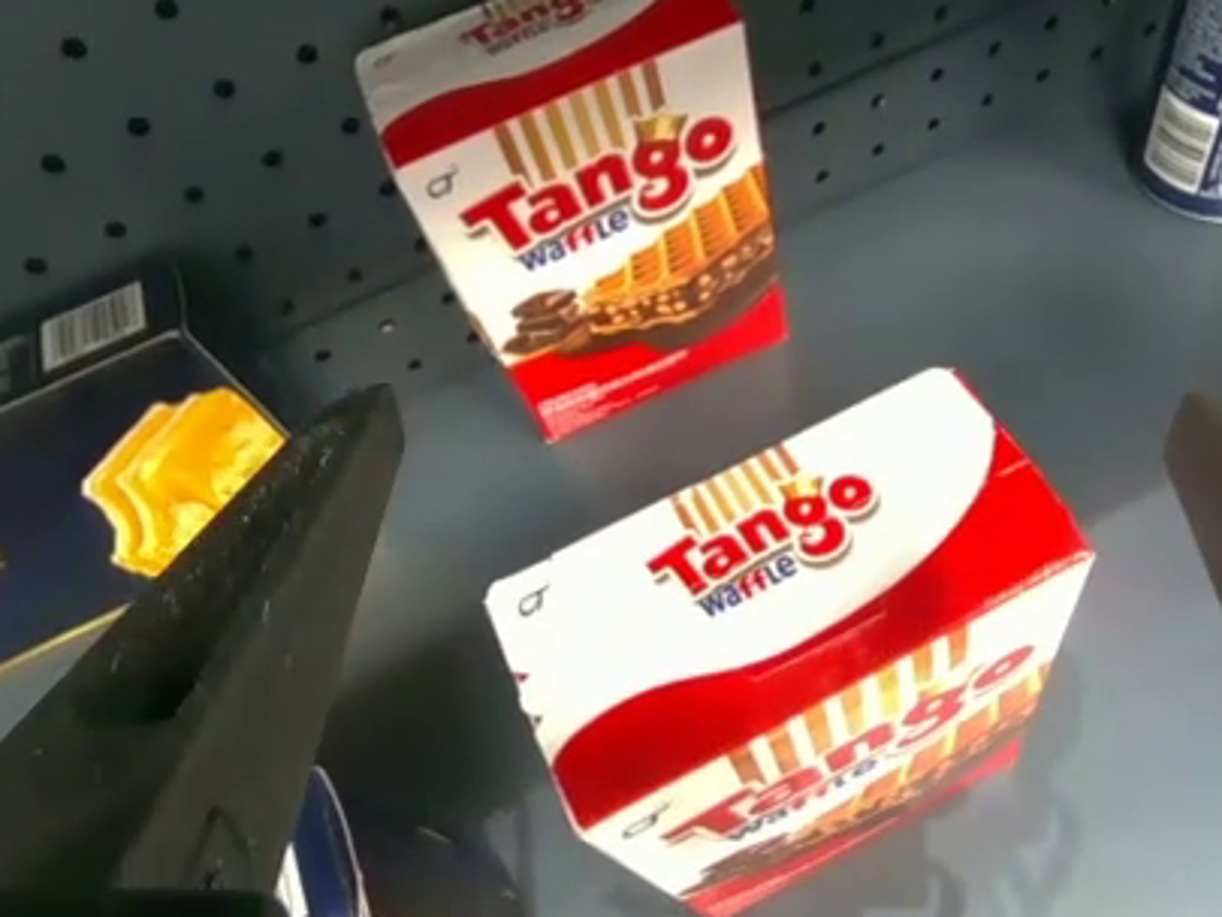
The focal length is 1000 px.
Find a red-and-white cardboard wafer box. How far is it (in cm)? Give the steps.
Location: (782, 644)
Edge pixels: (557, 777), (1073, 519)
Size in pixels = √((1073 − 557)² + (777 − 519)²) = 577 px
Physical size ≈ 9.6 cm
Depth = focal length × physical size / size in pixels = 1000 × 9.6 / 577 = 16.6 cm
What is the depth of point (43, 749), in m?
0.072
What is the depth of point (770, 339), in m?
0.369
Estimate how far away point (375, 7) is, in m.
0.272
